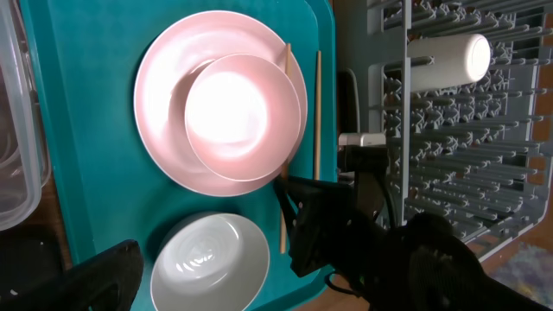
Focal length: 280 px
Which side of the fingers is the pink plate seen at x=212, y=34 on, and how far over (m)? Approximately 0.065 meters to the left.
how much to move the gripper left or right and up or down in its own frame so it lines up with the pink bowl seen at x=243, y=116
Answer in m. You'd move 0.038 meters to the left and 0.025 meters down.
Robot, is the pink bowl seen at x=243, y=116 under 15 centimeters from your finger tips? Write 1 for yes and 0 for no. 0
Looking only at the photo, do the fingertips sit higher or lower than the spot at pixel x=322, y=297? In the photo, the fingertips appear higher than the spot at pixel x=322, y=297.
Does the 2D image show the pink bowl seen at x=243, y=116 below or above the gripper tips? In the 2D image, the pink bowl seen at x=243, y=116 is above the gripper tips.
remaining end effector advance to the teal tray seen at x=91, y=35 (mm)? Roughly 187 millimeters ahead of the tips.
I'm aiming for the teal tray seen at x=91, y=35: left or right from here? Left!
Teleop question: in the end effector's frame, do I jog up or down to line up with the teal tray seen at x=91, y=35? Move the gripper up.
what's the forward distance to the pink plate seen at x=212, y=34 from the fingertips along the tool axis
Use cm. Close to 23.3 centimeters.
